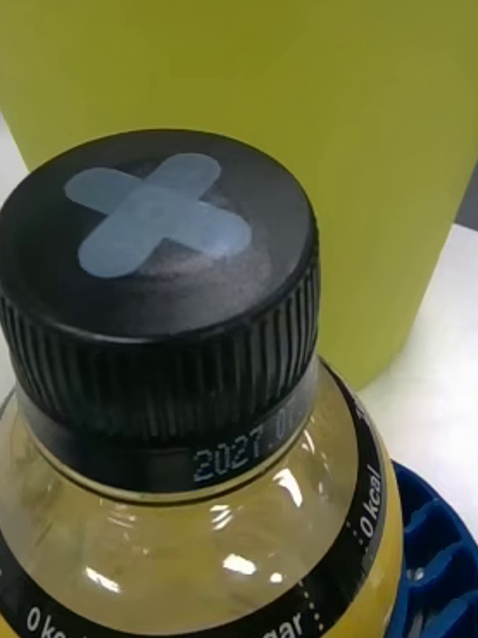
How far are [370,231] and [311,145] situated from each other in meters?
0.048

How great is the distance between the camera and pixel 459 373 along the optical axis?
0.306 meters

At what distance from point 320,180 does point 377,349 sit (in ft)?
0.390

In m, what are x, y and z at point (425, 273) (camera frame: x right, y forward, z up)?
(0.071, 0.266, 0.018)

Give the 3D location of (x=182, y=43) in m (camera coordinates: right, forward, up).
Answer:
(-0.012, 0.143, 0.060)

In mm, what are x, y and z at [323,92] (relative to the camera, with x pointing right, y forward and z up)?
(20, 155, 53)

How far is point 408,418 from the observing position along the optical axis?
293mm

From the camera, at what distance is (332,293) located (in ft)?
0.764

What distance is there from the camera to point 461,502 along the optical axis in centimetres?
27.0

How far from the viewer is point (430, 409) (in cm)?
29.6

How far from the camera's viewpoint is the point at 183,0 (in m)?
0.133

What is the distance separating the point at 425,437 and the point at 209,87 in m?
0.188

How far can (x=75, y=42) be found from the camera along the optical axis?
0.149m

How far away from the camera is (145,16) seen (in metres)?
0.138

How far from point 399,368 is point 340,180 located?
0.477 feet

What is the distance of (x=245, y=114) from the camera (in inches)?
6.26
